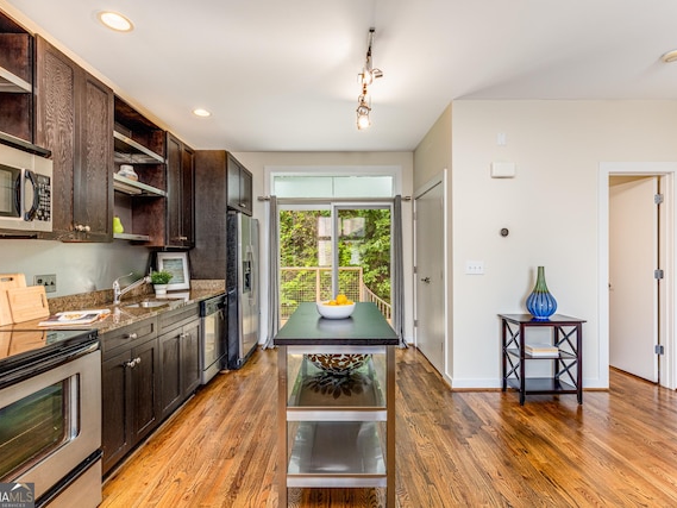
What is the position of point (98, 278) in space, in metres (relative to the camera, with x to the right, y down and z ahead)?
(-1.95, 0.20, 2.77)

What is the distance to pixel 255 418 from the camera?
267 cm

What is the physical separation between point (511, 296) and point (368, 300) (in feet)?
7.07

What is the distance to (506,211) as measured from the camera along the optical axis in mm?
3233

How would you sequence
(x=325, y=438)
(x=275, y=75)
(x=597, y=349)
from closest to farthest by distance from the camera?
(x=325, y=438) < (x=275, y=75) < (x=597, y=349)

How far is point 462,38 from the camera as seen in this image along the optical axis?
2.26m

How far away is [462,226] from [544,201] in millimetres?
818

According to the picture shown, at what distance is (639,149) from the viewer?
10.6 feet

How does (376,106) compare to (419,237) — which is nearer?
(376,106)

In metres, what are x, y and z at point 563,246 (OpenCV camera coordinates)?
(2.13, -0.07, 3.23)

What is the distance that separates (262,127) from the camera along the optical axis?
3884 millimetres

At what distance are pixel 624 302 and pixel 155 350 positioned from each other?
452 cm

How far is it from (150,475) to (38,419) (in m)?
0.82

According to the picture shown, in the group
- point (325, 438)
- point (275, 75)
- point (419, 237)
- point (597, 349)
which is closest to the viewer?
point (325, 438)

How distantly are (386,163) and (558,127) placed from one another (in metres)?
2.18

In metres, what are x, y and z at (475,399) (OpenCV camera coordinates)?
(1.21, 1.28, 3.01)

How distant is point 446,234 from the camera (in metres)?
3.36

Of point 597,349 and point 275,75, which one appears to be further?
point 597,349

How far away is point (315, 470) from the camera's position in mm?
1697

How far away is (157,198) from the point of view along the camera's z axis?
3.21 m

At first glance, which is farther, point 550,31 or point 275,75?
point 275,75

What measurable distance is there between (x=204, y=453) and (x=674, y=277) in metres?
4.29

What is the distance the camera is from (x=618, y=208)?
3713 millimetres
